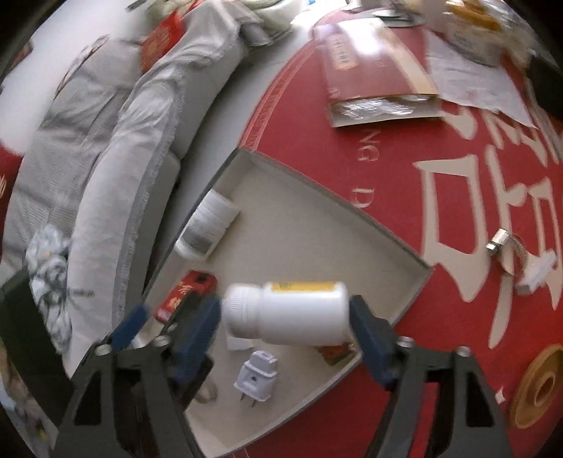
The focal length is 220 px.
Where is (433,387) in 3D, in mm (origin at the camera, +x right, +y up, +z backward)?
(115, -112, -108)

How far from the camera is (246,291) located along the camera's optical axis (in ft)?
0.404

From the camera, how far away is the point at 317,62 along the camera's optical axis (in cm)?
24.4

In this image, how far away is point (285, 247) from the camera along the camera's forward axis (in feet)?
0.615

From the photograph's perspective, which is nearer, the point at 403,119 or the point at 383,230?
the point at 383,230

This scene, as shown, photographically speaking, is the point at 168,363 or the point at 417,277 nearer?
the point at 168,363

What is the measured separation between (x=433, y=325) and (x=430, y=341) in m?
0.012

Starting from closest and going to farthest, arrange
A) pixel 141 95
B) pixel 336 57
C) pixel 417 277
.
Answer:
pixel 417 277
pixel 336 57
pixel 141 95

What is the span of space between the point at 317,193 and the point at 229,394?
0.206 metres

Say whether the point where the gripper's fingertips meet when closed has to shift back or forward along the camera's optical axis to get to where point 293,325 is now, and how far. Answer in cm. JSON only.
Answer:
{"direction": "back", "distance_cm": 2.1}

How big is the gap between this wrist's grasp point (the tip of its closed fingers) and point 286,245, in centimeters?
6.7

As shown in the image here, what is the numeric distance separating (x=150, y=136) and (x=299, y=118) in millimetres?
673

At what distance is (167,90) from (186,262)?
805 millimetres

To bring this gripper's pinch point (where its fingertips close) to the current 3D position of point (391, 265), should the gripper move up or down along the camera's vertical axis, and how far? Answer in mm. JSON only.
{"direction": "up", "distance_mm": 19}

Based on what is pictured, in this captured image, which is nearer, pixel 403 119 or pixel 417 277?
pixel 417 277

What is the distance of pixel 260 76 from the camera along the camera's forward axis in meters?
1.015

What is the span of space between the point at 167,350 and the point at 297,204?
0.156m

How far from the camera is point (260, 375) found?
15.1cm

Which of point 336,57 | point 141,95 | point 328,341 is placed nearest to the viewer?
point 328,341

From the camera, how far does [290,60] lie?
0.893 ft

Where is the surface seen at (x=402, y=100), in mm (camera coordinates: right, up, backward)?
(113, 134, -151)

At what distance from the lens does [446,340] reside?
0.115 metres

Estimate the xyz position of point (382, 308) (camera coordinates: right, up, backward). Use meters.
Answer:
(0.072, -0.049, -0.141)

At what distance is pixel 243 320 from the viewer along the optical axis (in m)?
0.113

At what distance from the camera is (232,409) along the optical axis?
168mm

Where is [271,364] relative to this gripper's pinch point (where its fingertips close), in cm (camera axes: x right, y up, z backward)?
(-1.1, -6.2, -2.4)

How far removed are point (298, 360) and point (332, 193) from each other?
0.436 feet
